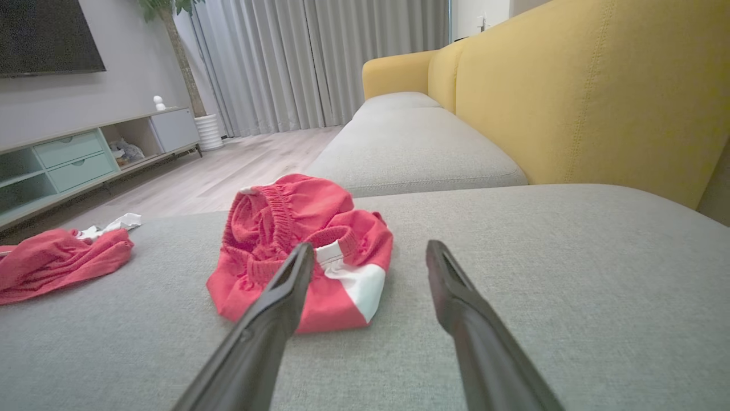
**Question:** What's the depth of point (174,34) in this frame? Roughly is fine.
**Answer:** 108 in

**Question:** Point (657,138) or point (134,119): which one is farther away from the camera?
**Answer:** Point (134,119)

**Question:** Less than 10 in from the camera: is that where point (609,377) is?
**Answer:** Yes

